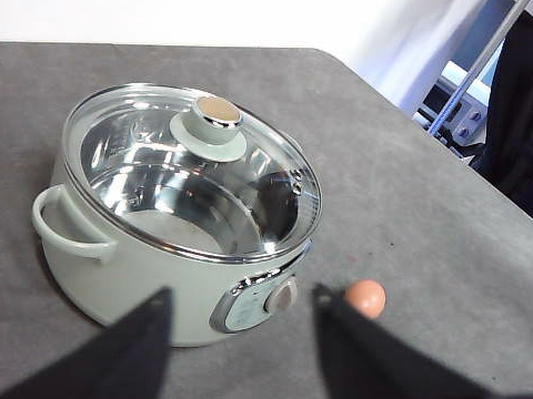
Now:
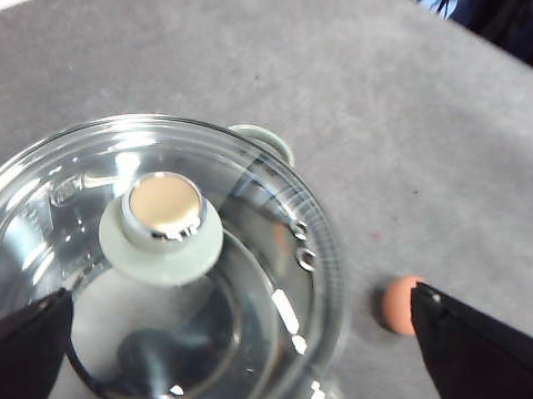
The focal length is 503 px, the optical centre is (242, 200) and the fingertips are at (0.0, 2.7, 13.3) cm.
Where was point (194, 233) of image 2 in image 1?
[230, 130]
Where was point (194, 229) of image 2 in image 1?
[230, 127]
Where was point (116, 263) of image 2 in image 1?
[178, 138]
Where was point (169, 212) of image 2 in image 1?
[219, 115]
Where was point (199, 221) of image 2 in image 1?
[235, 126]
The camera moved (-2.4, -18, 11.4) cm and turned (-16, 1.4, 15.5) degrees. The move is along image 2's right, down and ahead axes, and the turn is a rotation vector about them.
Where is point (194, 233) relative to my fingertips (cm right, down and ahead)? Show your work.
Same point in image 1: (230, 130)
Lens distortion: small
Corrected for the turn = (230, 130) rotated by (16, -1.4, -15.5) degrees = (176, -13)
Shift in y = -13 − 233 = -246 px
Pixels from centre = -13 − 200 = -213 px
Depth = (focal length × move down − pixels from centre × move ahead) ÷ shift = (503 × (-18) − (-213) × 11.4) ÷ (-246) = (-9054 − (-2428.2)) ÷ (-246) = -6625.8 ÷ (-246) = 26.9 cm
Right of the camera = (x − centre x) × depth ÷ focal length = (194 − 242) × 26.9 ÷ 503 = -2.6 cm
Down from the camera = (y − centre y) × depth ÷ focal length = (233 − 200) × 26.9 ÷ 503 = 1.8 cm
Offset = (right, down, depth) − fingertips = (-2.6, 1.8, 26.9) − (0.0, 2.7, 13.3) = (-2.6, -0.9, 13.6) cm
Would the fingertips close on that exact spot? no
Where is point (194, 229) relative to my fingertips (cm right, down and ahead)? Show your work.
Same point in image 1: (230, 127)
Lens distortion: small
Corrected for the turn = (230, 127) rotated by (16, -1.4, -15.5) degrees = (175, -17)
Shift in y = -17 − 229 = -246 px
Pixels from centre = -17 − 200 = -217 px
Depth = (focal length × move down − pixels from centre × move ahead) ÷ shift = (503 × (-18) − (-217) × 11.4) ÷ (-246) = (-9054 − (-2473.8)) ÷ (-246) = -6580.2 ÷ (-246) = 26.7 cm
Right of the camera = (x − centre x) × depth ÷ focal length = (194 − 242) × 26.7 ÷ 503 = -2.5 cm
Down from the camera = (y − centre y) × depth ÷ focal length = (229 − 200) × 26.7 ÷ 503 = 1.5 cm
Offset = (right, down, depth) − fingertips = (-2.5, 1.5, 26.7) − (0.0, 2.7, 13.3) = (-2.5, -1.2, 13.4) cm
Would the fingertips close on that exact spot? no
